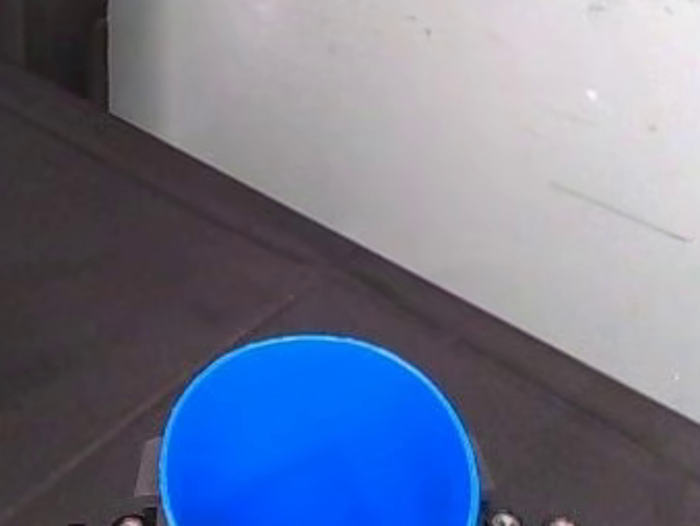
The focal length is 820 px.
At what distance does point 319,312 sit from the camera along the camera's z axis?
46.7cm

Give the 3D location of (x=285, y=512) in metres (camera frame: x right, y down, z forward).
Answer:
(-0.015, 0.058, 0.194)

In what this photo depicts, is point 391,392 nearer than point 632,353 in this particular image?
Yes

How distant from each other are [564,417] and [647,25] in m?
0.333

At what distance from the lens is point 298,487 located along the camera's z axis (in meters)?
0.192

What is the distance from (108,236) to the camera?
1.620 ft

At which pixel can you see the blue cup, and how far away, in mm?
[312,494], 192 mm

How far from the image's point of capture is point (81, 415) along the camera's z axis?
0.381 meters

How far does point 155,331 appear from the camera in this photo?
1.427 ft

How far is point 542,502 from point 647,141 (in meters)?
0.363

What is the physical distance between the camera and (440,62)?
28.64 inches

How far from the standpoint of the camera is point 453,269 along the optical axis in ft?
2.682

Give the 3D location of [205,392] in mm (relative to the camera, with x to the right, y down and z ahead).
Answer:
(-30, 27, 170)

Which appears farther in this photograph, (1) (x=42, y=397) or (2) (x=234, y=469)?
(1) (x=42, y=397)

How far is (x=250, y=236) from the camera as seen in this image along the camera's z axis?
1.687 feet

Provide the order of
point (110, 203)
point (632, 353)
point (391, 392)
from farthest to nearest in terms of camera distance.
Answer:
point (632, 353), point (110, 203), point (391, 392)

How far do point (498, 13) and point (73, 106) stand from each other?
356 mm

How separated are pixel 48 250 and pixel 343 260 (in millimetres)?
180
